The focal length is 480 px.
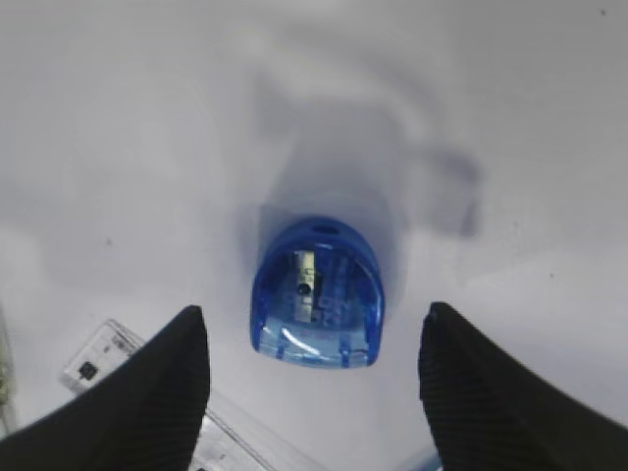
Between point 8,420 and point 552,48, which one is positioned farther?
point 8,420

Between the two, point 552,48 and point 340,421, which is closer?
point 552,48

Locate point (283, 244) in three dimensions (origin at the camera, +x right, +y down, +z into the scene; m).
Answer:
(-0.009, 0.007, 0.127)

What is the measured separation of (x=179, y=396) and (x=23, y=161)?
0.293ft

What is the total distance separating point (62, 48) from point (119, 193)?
0.137ft

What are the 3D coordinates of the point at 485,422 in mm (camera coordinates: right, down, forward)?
(28, 34, 81)

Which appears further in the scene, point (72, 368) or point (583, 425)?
point (72, 368)

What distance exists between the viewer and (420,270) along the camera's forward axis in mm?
143

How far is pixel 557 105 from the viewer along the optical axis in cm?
12.8

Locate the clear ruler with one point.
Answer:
[108,358]

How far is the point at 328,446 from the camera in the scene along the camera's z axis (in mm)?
160

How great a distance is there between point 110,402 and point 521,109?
11.7cm

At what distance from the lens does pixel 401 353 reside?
150 millimetres

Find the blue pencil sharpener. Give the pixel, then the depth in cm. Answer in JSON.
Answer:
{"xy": [317, 294], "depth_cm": 13.0}

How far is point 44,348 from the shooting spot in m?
0.157

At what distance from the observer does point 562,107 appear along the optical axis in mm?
128

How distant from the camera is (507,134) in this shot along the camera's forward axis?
5.16 inches

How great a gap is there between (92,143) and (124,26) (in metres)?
0.033

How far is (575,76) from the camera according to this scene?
12.6 cm
